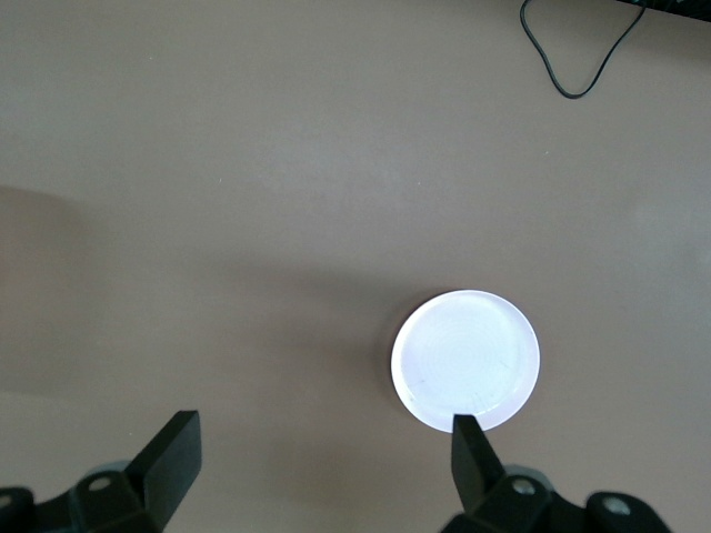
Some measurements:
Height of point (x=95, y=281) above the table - 0.0 centimetres
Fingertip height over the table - 37.9 centimetres
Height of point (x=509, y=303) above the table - 1.9 centimetres
